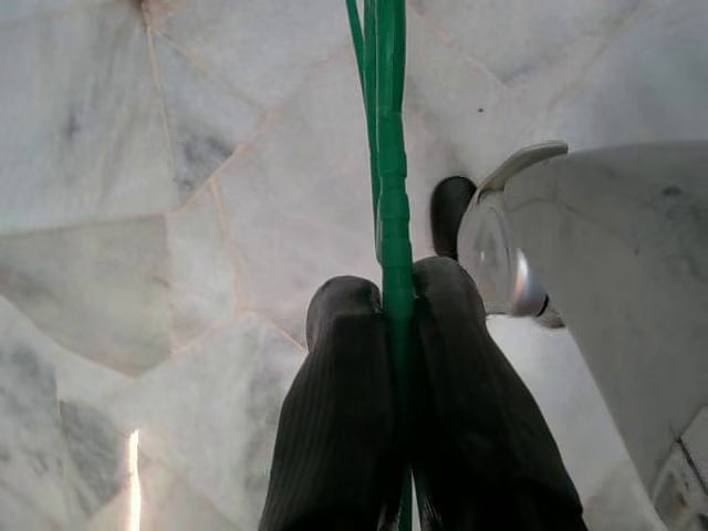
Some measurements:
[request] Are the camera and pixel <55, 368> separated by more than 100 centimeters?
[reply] Nope
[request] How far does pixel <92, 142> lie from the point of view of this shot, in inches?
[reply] About 26.4 inches
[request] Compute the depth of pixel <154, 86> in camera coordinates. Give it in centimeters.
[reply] About 64.0 centimeters
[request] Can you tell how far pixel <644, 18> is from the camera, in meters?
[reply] About 0.548 meters
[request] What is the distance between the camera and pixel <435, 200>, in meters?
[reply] About 0.604 meters
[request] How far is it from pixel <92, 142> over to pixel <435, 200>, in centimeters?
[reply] About 51.1 centimeters
